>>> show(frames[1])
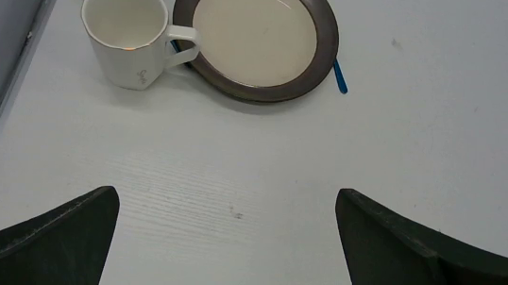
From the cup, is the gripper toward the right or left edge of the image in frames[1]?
right

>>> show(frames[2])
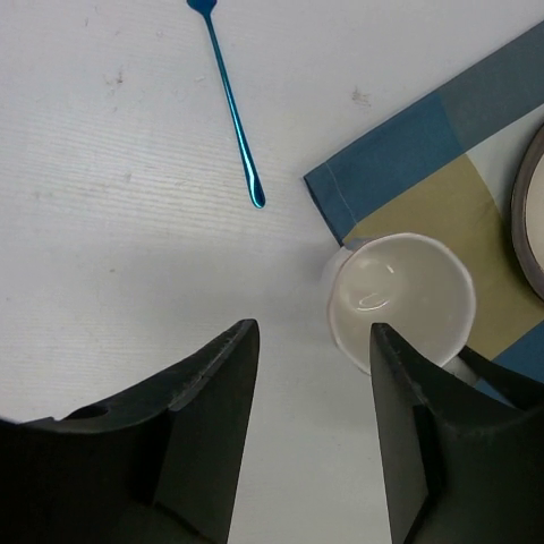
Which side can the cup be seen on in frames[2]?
right

